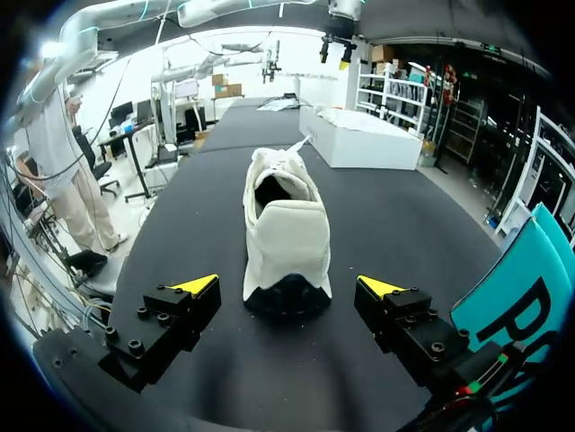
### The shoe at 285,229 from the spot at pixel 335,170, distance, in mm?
349mm

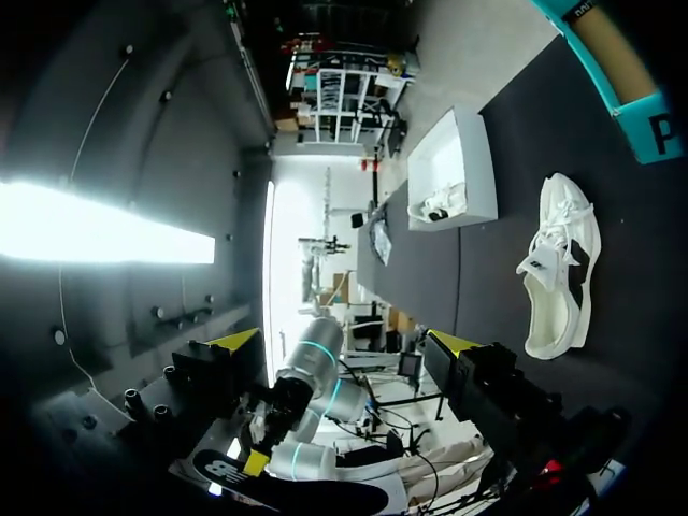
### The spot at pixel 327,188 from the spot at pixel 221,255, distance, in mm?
2466mm

